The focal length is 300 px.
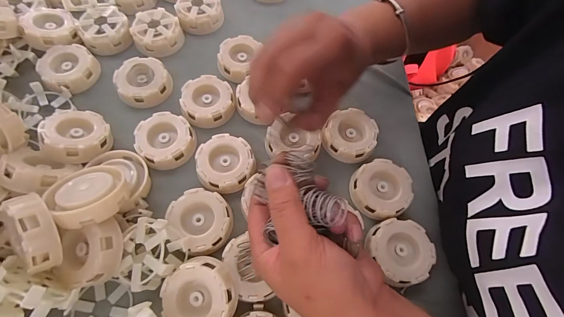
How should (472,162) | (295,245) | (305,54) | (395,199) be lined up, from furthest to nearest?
(395,199) → (472,162) → (305,54) → (295,245)

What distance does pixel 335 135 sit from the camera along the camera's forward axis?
0.338 m

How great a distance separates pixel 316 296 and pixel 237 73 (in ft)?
0.901

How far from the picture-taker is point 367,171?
31.5cm

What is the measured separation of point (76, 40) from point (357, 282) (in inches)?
16.62

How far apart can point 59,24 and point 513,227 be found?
0.521 metres

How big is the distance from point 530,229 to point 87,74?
451 mm

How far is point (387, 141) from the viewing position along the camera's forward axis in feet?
1.196

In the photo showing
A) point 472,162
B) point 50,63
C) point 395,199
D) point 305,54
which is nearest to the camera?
point 305,54

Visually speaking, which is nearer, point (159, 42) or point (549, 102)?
point (549, 102)

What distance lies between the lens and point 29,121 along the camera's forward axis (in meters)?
0.322

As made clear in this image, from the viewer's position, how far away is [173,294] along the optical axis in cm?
25.0

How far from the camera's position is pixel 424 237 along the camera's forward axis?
292 millimetres

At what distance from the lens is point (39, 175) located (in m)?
0.256

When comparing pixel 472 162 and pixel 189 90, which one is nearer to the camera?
pixel 472 162

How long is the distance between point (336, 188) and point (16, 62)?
15.77 inches

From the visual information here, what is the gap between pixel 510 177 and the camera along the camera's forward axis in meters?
0.231

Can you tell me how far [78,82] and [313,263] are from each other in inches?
13.43

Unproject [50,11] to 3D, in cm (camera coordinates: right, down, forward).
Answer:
(-28.5, -18.2, 36.7)

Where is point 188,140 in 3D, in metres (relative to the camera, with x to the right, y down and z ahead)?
(-0.101, -0.019, 0.320)

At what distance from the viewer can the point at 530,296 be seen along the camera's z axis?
187 millimetres

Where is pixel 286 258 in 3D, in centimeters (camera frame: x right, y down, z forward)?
(0.3, 6.3, 18.8)

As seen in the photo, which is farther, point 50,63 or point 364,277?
point 50,63
